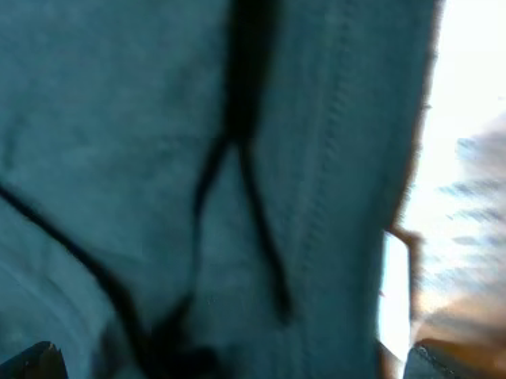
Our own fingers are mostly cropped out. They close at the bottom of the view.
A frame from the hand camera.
From the hand's current position, the cloth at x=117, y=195 is to the left.
Depth-wise, along the approach, the cloth lies in front of the fingers by 37mm.
